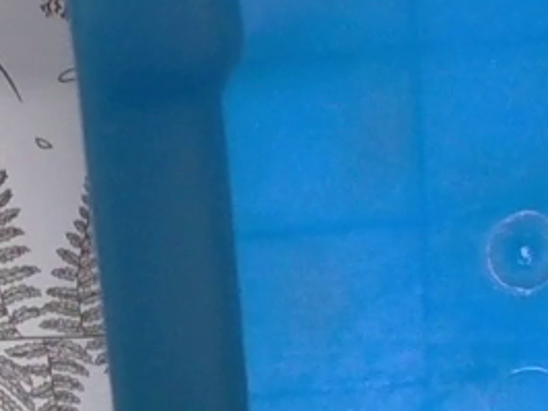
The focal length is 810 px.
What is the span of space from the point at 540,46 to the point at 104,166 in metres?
0.128

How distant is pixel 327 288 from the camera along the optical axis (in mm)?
166

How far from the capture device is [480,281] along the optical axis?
0.170 meters

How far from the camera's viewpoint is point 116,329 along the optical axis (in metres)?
0.061

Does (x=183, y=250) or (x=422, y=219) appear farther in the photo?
(x=422, y=219)

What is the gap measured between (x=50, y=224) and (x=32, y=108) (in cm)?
2.3

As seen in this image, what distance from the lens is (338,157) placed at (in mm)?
163

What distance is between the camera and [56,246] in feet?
0.531

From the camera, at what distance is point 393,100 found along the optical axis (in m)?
0.164

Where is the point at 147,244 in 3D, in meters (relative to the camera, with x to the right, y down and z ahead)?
(-0.010, 0.003, 0.062)

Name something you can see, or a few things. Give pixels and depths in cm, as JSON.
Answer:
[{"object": "blue floor", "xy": [532, 168], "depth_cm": 16.9}]

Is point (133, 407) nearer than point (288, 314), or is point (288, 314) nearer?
point (133, 407)

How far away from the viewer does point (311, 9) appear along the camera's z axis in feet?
0.524

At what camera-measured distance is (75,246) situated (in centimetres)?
16.2

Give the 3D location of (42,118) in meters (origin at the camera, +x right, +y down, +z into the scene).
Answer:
(-0.046, -0.017, 0.159)

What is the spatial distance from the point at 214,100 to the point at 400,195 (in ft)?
0.356

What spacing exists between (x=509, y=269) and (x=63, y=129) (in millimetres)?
96
